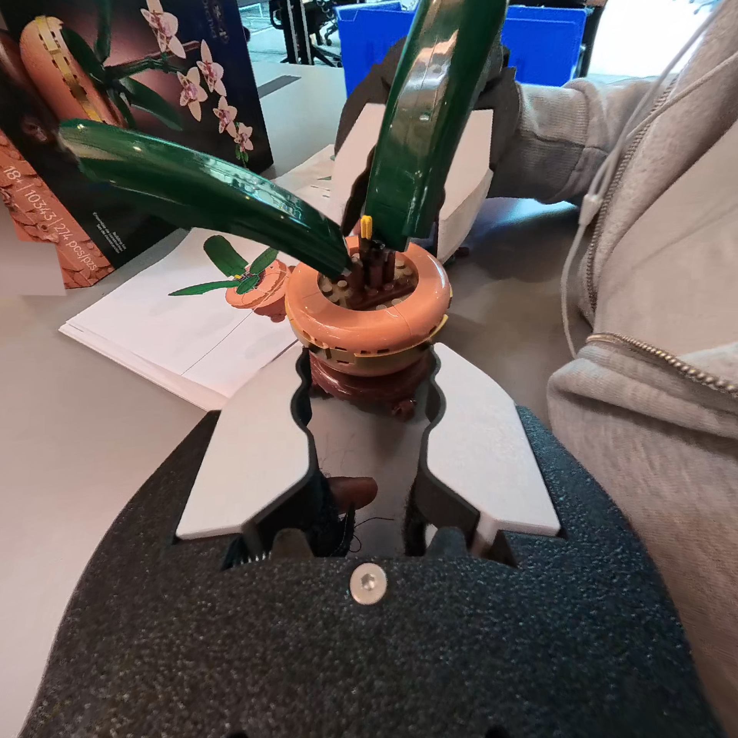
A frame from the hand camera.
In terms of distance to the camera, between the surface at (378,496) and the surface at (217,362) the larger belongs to the surface at (217,362).
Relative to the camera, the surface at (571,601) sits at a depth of 5.0cm.
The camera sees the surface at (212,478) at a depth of 7.2cm.
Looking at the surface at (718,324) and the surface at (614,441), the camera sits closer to the surface at (718,324).
